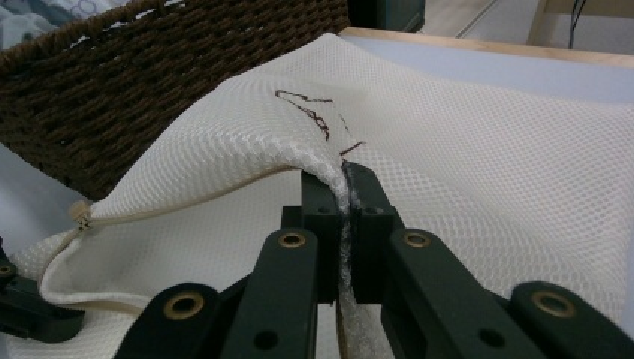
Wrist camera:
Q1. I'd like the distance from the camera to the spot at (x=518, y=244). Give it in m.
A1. 0.149 m

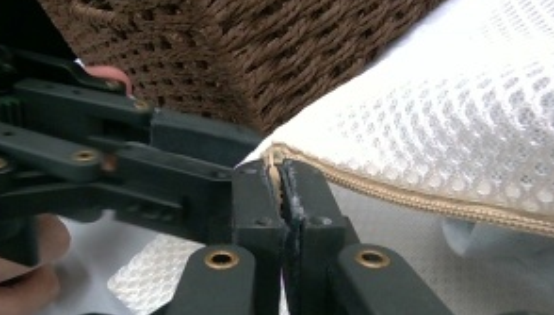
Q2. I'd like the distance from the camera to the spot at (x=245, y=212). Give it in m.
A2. 0.080 m

